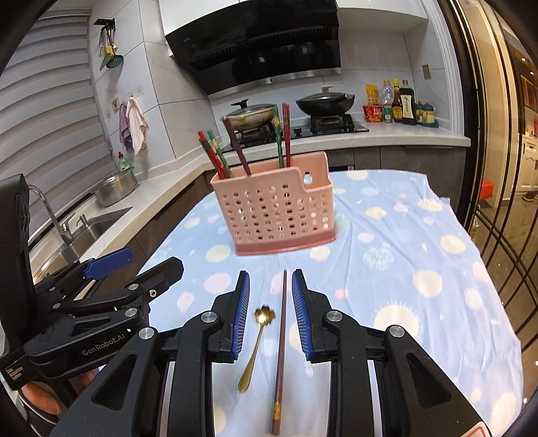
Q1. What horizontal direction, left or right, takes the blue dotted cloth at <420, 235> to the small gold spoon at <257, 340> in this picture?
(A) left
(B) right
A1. A

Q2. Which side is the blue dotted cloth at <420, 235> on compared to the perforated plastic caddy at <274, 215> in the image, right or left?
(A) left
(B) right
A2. B

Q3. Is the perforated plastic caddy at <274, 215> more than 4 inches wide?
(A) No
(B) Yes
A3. B

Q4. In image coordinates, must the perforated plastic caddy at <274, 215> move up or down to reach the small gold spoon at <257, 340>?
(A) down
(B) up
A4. A

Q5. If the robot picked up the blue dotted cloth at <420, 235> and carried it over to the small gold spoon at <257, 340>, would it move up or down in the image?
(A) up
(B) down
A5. B

